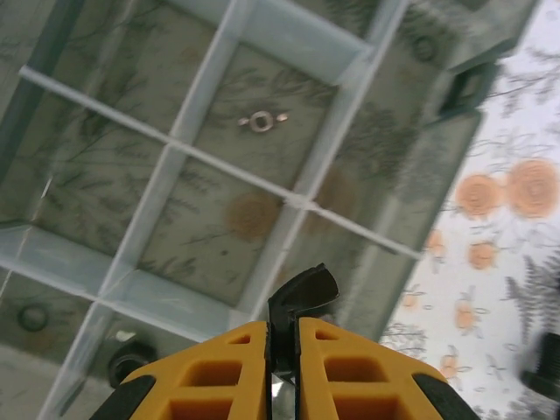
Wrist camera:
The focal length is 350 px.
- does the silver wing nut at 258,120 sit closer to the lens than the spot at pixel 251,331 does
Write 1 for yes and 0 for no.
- 0
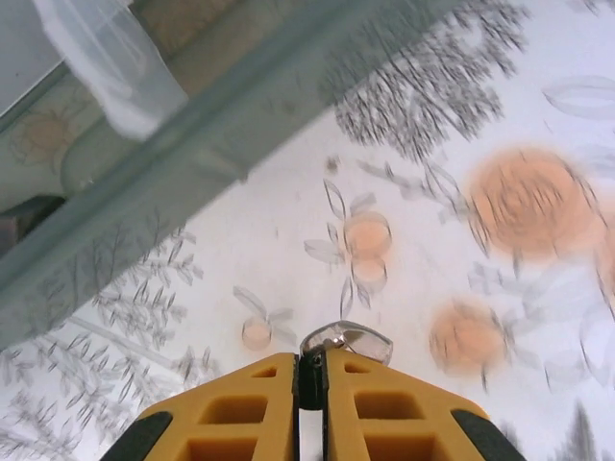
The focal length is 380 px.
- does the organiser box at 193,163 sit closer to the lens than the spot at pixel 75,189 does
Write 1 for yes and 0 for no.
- 1
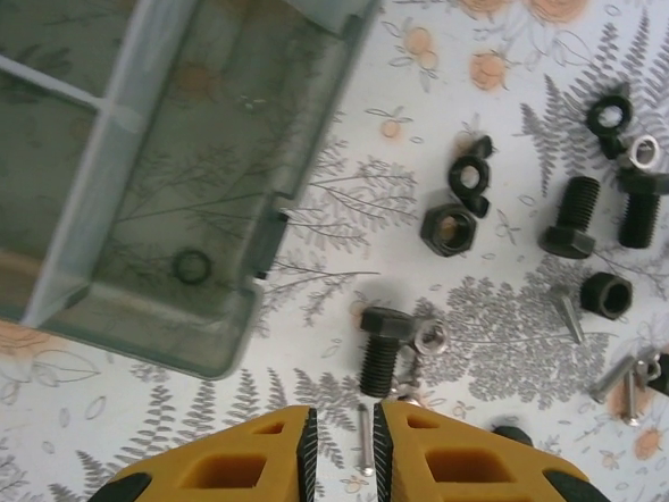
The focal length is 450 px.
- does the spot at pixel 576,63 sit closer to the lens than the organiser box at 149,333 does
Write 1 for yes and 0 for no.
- 0
